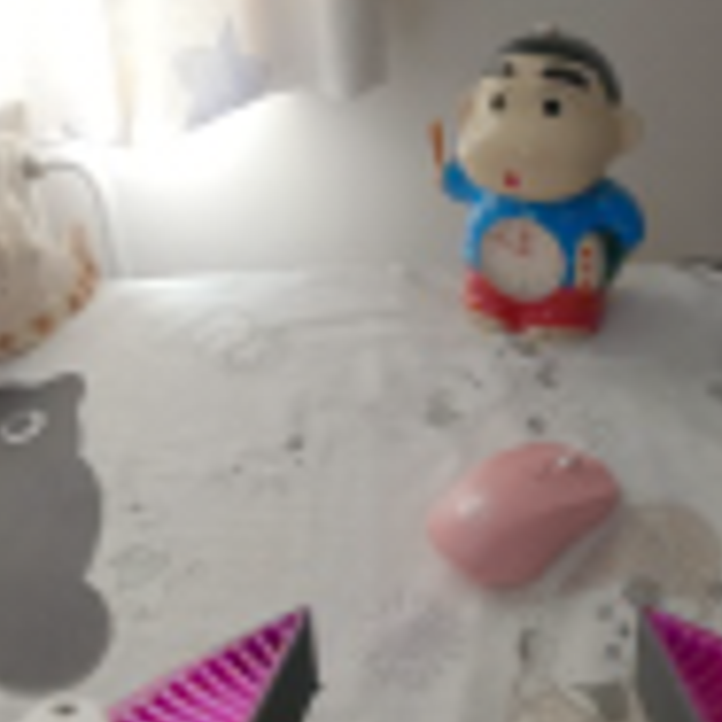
Operator: What's nearer the camera in this picture, pixel x=547, y=260 or pixel x=632, y=73?
Robot: Pixel x=547, y=260
Operator: Check whether the distance from the camera to pixel x=97, y=42 is below 120 centimeters. (Y/N)
Robot: Y
Operator: From the camera's point of view, how much farther is pixel x=322, y=244 than pixel x=423, y=399?
Robot: 42.2 centimeters
Operator: What's the camera's distance to pixel x=578, y=112?
Robot: 40.5 centimeters
Operator: Depth estimate for pixel x=710, y=485, please.
Robot: 36.0 centimeters
